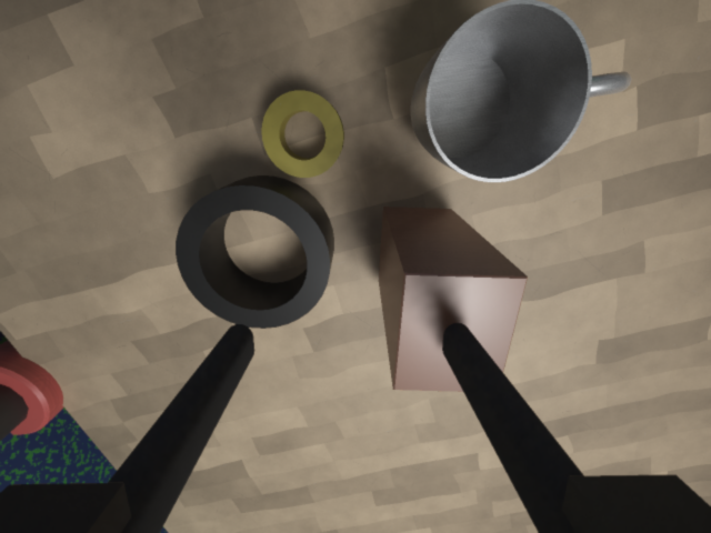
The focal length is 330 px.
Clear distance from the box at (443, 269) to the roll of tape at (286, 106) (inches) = 2
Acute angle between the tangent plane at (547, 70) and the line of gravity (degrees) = 2
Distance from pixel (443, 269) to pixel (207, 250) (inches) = 7
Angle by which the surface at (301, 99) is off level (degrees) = 0
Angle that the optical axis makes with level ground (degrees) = 67
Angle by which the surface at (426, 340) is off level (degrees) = 0
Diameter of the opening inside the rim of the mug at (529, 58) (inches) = 3
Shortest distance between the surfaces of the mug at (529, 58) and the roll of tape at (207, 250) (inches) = 3
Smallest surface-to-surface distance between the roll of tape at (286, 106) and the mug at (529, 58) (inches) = 2
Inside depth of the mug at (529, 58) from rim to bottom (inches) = 3
